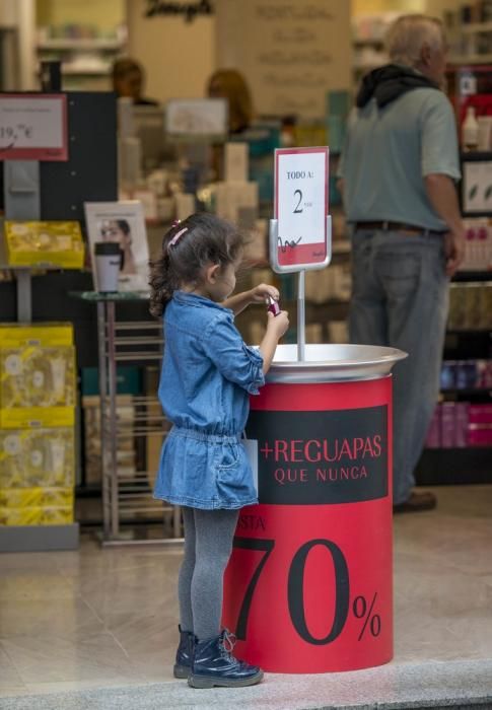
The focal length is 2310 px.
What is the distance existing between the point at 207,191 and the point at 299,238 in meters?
5.48

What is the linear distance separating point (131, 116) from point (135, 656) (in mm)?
6458

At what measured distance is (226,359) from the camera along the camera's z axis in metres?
5.67

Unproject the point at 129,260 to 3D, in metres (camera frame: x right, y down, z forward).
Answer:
(-0.45, -0.36, 8.86)

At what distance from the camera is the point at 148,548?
8.67 metres

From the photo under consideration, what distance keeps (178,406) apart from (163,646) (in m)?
1.11

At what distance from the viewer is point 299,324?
20.3 ft

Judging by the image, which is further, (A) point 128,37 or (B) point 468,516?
(A) point 128,37

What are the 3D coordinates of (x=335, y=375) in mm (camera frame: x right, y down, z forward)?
(227, 53, 5878)

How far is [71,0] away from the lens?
977 inches

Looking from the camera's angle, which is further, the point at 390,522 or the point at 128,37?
the point at 128,37

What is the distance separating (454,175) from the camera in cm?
881

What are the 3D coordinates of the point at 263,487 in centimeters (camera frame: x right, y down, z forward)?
(4, 34, 596)

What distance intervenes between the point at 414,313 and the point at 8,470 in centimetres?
174

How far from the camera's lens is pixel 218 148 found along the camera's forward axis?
41.9 feet

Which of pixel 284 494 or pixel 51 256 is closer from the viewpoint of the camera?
pixel 284 494

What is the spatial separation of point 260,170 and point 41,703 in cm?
708

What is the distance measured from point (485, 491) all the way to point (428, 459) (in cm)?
32

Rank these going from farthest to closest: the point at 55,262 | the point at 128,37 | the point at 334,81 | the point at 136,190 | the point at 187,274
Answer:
1. the point at 128,37
2. the point at 334,81
3. the point at 136,190
4. the point at 55,262
5. the point at 187,274

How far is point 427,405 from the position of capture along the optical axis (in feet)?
30.3

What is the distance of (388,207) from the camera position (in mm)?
9089

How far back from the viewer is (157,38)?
24983 millimetres

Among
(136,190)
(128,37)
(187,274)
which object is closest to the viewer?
(187,274)
